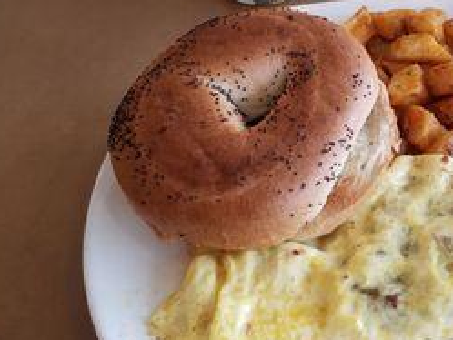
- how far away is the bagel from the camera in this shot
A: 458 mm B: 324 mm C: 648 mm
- A
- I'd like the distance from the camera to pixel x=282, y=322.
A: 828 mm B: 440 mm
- B
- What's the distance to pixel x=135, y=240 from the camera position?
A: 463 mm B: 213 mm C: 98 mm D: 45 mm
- A
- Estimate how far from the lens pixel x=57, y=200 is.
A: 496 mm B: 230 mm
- A
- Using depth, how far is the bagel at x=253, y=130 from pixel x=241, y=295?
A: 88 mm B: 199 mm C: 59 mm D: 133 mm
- C
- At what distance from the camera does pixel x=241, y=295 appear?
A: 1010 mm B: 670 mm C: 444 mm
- C
